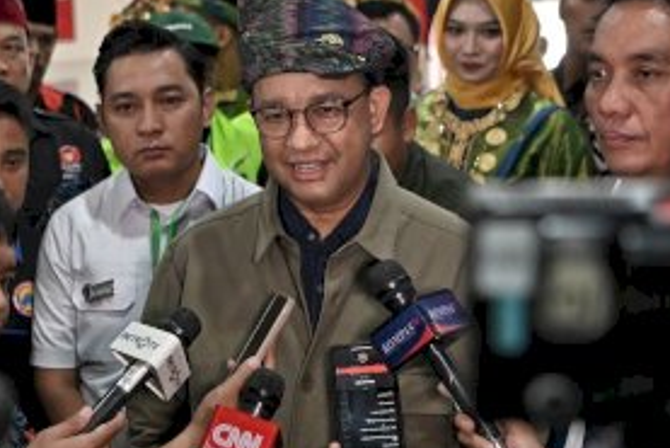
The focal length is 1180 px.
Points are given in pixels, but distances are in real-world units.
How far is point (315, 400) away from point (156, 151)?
0.81m

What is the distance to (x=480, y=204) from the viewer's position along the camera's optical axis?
28.5 inches

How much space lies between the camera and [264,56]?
1541mm

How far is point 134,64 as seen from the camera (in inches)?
84.8

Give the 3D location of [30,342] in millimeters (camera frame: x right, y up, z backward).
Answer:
(-561, -219, -2124)

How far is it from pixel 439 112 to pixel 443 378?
1.97 m

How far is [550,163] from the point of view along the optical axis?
2.76 m

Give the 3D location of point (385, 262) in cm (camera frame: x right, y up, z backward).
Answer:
(5, -4, -130)

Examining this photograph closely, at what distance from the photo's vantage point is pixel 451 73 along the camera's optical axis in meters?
3.03

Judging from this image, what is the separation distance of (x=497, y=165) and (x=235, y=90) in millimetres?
911

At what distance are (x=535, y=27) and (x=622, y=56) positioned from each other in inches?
50.8

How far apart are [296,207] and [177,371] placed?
1.33 feet

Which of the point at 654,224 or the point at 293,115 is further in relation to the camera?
the point at 293,115

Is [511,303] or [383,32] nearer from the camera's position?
[511,303]

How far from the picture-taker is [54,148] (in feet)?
8.78

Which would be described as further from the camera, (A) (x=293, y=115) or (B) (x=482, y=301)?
(A) (x=293, y=115)

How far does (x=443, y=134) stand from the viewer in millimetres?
2997

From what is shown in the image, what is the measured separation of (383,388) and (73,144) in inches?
67.0

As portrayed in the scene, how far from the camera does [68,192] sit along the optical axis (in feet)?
8.53

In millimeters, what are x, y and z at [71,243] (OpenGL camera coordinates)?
(-466, -34, -2054)

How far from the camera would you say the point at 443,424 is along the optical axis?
4.69 feet

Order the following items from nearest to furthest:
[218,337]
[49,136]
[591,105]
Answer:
[218,337]
[591,105]
[49,136]

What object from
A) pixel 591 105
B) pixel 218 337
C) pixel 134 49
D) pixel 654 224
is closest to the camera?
pixel 654 224
